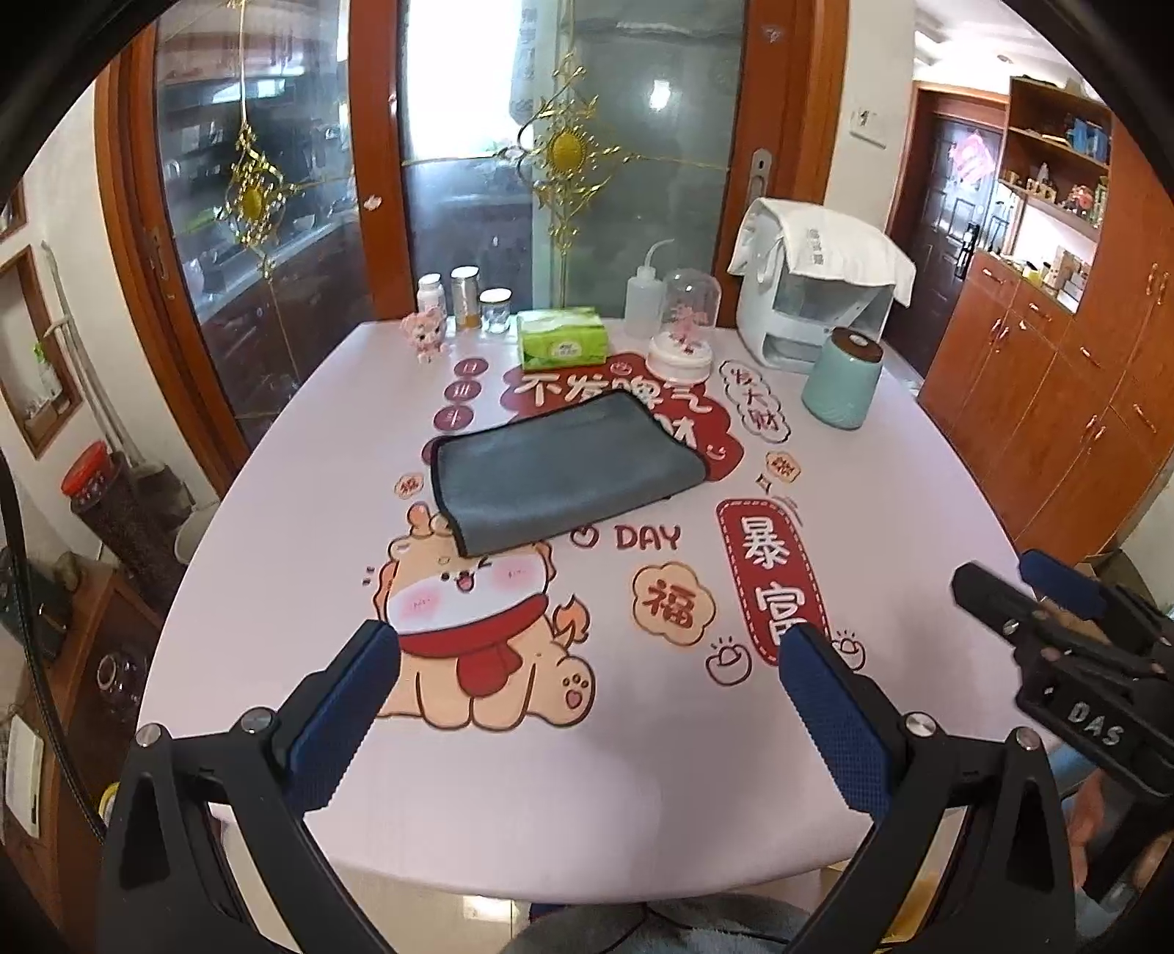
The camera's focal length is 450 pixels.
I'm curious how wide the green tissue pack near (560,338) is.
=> 13.4cm.
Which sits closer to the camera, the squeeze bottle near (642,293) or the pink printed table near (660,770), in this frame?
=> The pink printed table.
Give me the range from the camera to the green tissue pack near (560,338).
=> 65.3cm.
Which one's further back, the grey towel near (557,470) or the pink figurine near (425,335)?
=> The pink figurine.
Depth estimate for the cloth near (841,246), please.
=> 55.0cm.
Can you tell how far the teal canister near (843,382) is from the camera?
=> 57.7cm.
